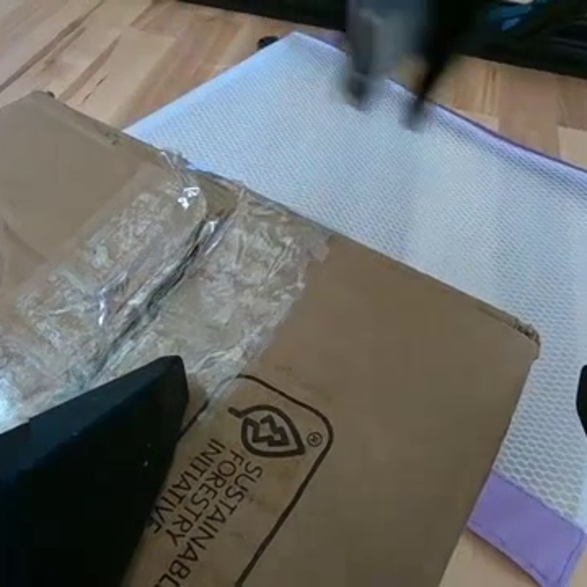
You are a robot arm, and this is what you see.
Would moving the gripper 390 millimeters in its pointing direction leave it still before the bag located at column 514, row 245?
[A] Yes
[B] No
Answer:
[B] No
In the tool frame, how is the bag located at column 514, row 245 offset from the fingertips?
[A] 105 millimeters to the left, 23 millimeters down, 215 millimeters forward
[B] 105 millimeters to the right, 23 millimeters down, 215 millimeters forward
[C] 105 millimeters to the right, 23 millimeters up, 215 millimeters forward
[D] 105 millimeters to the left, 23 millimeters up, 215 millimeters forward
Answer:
[B] 105 millimeters to the right, 23 millimeters down, 215 millimeters forward
